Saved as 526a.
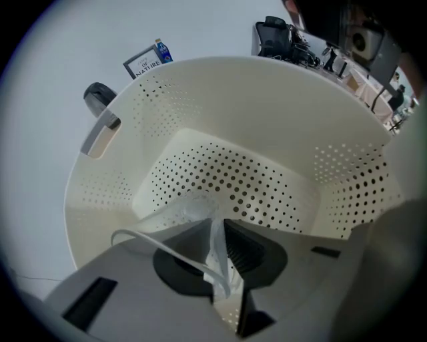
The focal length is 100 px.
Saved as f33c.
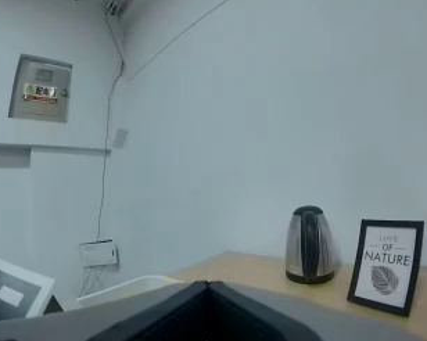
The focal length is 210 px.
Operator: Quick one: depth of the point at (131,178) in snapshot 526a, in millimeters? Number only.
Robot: 174
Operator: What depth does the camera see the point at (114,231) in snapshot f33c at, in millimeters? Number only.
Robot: 1739
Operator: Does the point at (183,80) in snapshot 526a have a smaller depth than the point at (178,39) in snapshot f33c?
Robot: Yep.
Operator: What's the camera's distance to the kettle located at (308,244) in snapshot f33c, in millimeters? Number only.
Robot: 521
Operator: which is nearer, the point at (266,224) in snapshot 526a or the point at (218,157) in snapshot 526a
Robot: point at (266,224) in snapshot 526a
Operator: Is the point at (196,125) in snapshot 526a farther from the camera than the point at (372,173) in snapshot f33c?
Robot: Nope.
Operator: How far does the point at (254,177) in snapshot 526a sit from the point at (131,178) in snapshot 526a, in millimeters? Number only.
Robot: 240
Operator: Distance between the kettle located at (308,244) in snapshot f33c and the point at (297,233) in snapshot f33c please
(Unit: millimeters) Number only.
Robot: 66
